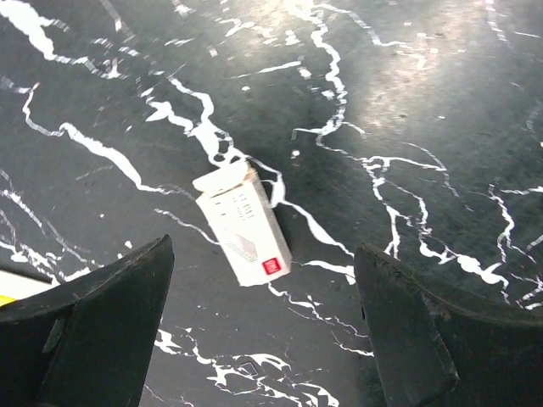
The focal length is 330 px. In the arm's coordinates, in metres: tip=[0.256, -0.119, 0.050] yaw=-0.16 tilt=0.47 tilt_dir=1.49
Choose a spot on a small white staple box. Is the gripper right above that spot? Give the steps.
Small white staple box: pixel (243, 225)
Going straight down, the gripper lands at: (263, 231)
Gap right in the picture: about -0.010 m
Gap up in the picture: about 0.004 m
Picture right, in the arm's axes = (cos(yaw), sin(yaw)) = (cos(-0.16), sin(-0.16)) = (0.987, -0.159)
Picture up, in the arm's axes = (-sin(yaw), cos(yaw)) = (0.159, 0.987)
Move = gap right * picture right + gap up * picture up = -0.010 * (0.987, -0.159) + 0.004 * (0.159, 0.987) = (-0.009, 0.006) m
New position = tip + move = (0.256, -0.119) + (-0.009, 0.006) = (0.247, -0.113) m
Length of the move = sqrt((-0.009)^2 + 0.006^2) = 0.011 m
Lined up (within 0.02 m)? 0.011 < 0.02, so yes
